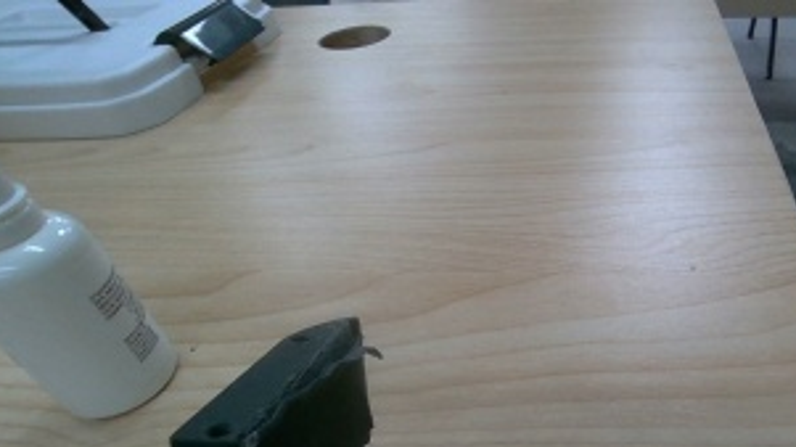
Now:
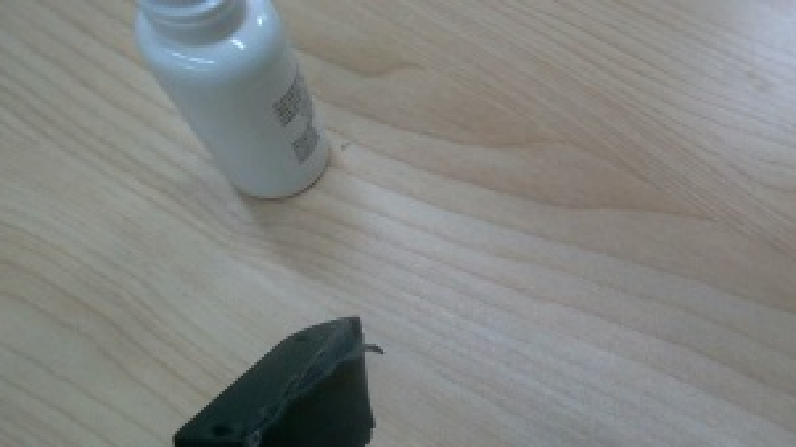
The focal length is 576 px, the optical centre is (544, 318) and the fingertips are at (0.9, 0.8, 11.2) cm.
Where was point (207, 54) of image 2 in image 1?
[1, 261]
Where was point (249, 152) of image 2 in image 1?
[78, 358]
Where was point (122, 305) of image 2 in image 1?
out of view
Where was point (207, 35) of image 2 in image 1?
out of view
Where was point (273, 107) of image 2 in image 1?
[90, 299]
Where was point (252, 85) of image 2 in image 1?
[59, 278]
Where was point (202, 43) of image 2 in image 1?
out of view
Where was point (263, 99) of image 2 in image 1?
[75, 291]
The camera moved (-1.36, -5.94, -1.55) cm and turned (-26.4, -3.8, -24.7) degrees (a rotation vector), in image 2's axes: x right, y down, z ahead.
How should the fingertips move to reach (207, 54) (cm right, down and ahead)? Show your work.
Match in image 1: (1, 261)
Lens distortion: small
Without the rotation = (1, 261) rotated by (26.4, 3.8, 24.7) degrees = (80, -308)
Disparity in y = -308 - 54 = -362 px
Pixels from centre = -308 - 318 = -626 px
Depth = (focal length · move down - pixels from centre · move ahead) / disparity = (576 · (-5.94) - (-626) · (-1.55)) / (-362) = (-3421.44 - 970.3) / (-362) = -4391.74 / (-362) = 12.1 cm
Right of the camera = (x - centre x) · depth / focal length = (207 - 544) · 12.1 / 576 = -7.1 cm
Down from the camera = (y - centre y) · depth / focal length = (54 - 318) · 12.1 / 576 = -5.5 cm
From the fingertips = (right, down, depth) - fingertips = (-7.1, -5.5, 12.1) - (0.9, 0.8, 11.2) = (-8.0, -6.3, 0.9) cm
Between the fingers? no
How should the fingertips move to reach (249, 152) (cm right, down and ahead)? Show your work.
Match in image 1: (78, 358)
Lens distortion: small
Without the rotation = (78, 358) rotated by (26.4, 3.8, 24.7) degrees = (157, -130)
Disparity in y = -130 - 152 = -282 px
Pixels from centre = -130 - 318 = -448 px
Depth = (focal length · move down - pixels from centre · move ahead) / disparity = (576 · (-5.94) - (-448) · (-1.55)) / (-282) = (-3421.44 - 694.4) / (-282) = -4115.84 / (-282) = 14.6 cm
Right of the camera = (x - centre x) · depth / focal length = (249 - 544) · 14.6 / 576 = -7.5 cm
Down from the camera = (y - centre y) · depth / focal length = (152 - 318) · 14.6 / 576 = -4.2 cm
From the fingertips = (right, down, depth) - fingertips = (-7.5, -4.2, 14.6) - (0.9, 0.8, 11.2) = (-8.4, -5.0, 3.4) cm
Between the fingers? no
